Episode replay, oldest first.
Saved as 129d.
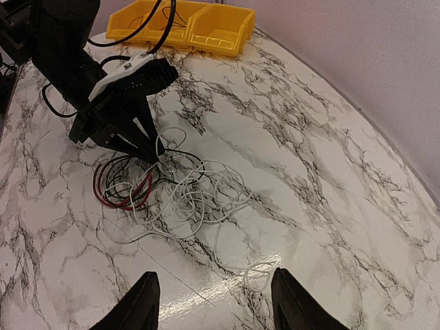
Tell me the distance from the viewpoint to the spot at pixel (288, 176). 32 cm
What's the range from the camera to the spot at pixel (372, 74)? 38 cm
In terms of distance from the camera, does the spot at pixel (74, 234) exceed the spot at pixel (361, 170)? no
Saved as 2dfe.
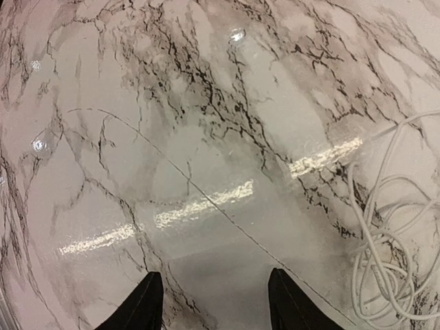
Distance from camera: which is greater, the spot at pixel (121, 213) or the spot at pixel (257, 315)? the spot at pixel (121, 213)
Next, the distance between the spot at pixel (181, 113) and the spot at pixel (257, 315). 11 cm
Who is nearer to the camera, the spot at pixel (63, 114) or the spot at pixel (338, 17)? the spot at pixel (338, 17)
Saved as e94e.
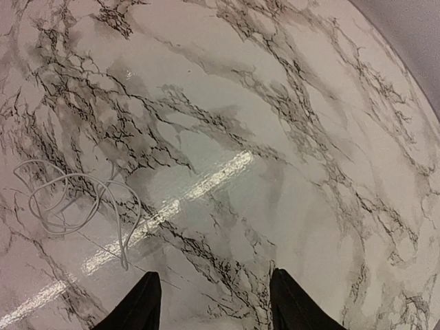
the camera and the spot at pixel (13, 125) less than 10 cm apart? no
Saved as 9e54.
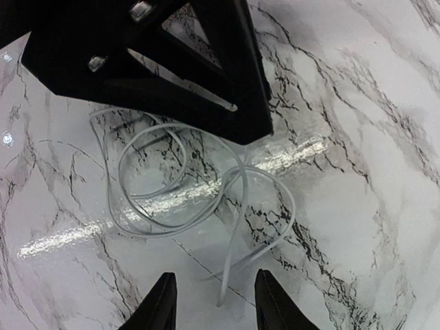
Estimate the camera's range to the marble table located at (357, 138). 11 cm
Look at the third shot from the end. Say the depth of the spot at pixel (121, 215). 12 cm
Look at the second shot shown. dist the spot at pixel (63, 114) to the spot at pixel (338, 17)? 18 cm
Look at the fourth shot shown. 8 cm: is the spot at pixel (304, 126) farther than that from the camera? yes
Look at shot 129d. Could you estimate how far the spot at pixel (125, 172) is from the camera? 32 cm
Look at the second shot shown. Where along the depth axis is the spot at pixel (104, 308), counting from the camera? 12 cm
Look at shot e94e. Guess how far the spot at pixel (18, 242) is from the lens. 16 cm
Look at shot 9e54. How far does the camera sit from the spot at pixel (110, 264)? 12 cm
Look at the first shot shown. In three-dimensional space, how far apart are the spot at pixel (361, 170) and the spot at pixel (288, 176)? 14 cm
